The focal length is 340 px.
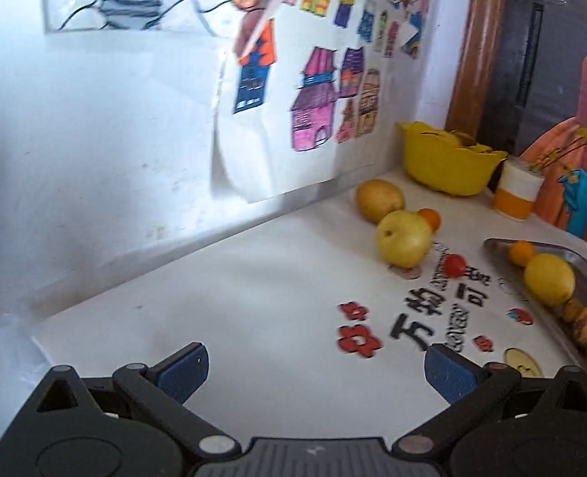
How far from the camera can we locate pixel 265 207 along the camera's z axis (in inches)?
13.07

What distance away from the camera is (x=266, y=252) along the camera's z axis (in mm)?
282

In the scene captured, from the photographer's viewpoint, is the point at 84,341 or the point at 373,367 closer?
the point at 84,341

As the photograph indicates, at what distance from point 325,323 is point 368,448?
17.5cm

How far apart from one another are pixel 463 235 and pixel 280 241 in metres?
0.262

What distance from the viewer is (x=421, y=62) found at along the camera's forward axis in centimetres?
59.0

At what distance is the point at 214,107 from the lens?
23.1 cm

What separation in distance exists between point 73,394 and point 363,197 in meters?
0.355

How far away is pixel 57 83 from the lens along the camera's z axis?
5.06 inches

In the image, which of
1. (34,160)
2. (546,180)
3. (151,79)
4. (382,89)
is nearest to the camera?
(34,160)

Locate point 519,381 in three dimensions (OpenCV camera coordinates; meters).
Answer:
(0.067, 0.042, 0.078)

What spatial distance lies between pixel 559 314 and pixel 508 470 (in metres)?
0.331

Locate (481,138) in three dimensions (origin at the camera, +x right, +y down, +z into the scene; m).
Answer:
(0.512, -0.288, 0.806)

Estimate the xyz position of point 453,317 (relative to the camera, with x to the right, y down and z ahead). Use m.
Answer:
(0.132, 0.064, 0.252)

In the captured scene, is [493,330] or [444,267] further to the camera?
[444,267]

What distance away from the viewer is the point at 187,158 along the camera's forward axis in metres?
0.230

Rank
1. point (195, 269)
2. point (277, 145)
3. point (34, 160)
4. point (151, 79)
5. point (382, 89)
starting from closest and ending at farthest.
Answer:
point (34, 160), point (151, 79), point (195, 269), point (277, 145), point (382, 89)

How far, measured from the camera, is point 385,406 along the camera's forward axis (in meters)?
0.169

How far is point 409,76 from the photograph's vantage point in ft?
1.838

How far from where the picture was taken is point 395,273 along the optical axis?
302 millimetres

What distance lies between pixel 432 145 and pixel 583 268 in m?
0.314

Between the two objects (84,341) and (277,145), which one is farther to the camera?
(277,145)

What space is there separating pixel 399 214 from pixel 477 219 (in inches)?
10.37
